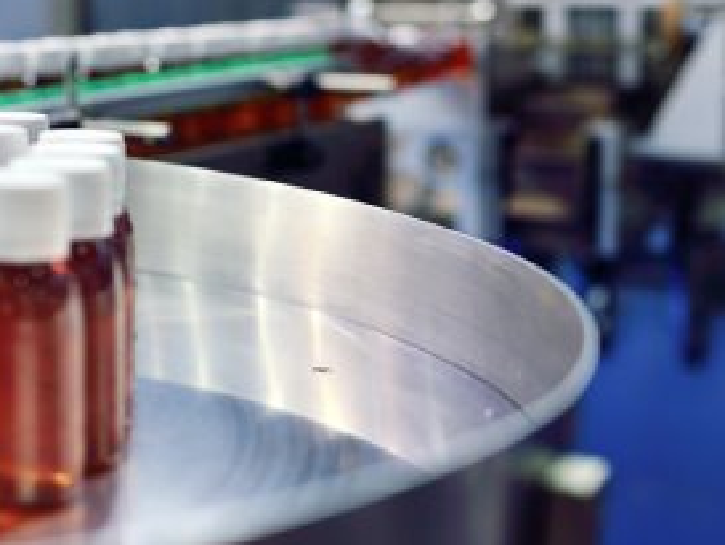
What's the distance from my viewpoint to the red liquid in bottle at [30, 381]? roughly 0.699 meters
